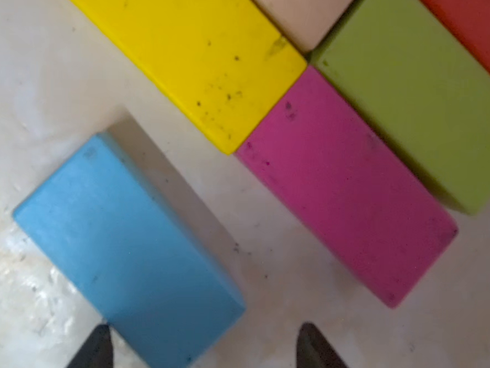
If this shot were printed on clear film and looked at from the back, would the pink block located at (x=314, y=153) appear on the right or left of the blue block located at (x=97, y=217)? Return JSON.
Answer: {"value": "left"}
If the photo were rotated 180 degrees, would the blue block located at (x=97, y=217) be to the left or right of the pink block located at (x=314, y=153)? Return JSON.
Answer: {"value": "right"}
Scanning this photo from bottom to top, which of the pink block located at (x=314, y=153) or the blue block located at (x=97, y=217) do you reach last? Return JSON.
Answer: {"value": "the pink block"}
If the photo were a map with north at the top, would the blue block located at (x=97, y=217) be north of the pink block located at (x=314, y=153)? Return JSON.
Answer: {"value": "no"}
